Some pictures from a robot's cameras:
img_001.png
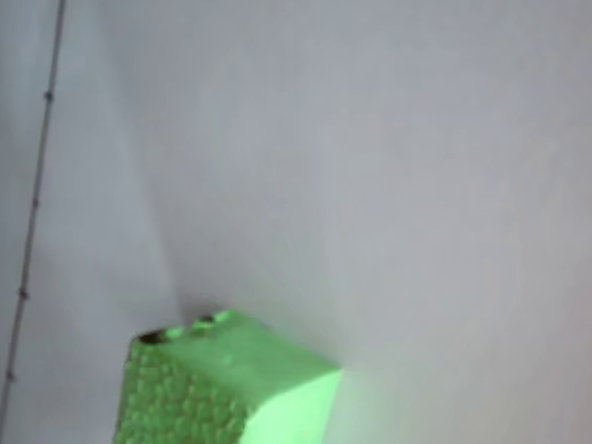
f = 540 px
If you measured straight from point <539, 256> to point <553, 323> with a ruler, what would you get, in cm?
1.2

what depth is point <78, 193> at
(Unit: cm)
17.0

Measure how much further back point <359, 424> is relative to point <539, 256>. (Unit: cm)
2.0

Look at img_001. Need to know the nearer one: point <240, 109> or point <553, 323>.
point <553, 323>

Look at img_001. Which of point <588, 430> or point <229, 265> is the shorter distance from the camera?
point <588, 430>

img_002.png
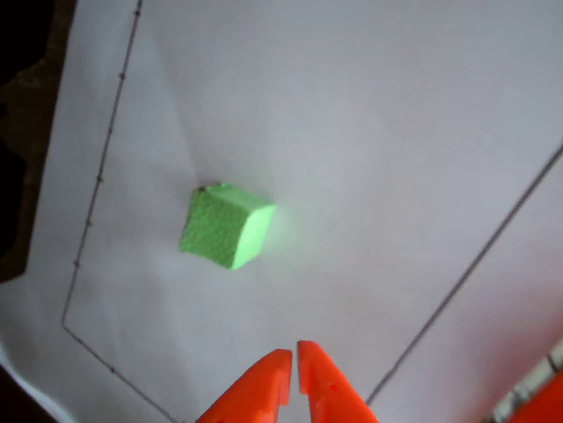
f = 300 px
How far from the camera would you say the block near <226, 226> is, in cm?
14.3

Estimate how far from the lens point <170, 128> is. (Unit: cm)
18.3

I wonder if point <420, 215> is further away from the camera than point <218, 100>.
nope

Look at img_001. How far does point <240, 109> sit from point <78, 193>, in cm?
6.7

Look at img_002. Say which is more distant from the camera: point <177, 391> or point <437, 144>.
point <177, 391>

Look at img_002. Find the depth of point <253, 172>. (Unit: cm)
17.1

